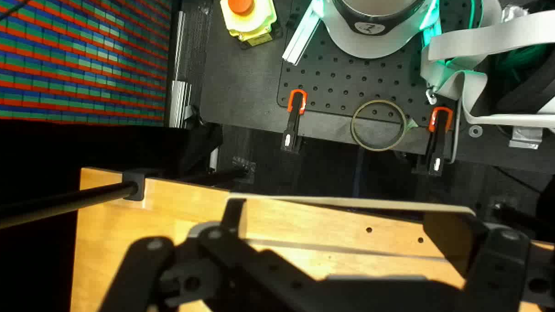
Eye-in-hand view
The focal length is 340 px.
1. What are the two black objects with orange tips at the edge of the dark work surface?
They are clamps.
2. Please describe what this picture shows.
The picture shows a dark work surface holding two black and orange clamps, a ring-shaped roll and other items, with a pale wooden surface and black gripper parts in the foreground and a screen of red, green and blue blocks at the upper left.
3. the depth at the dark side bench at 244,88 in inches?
23.9
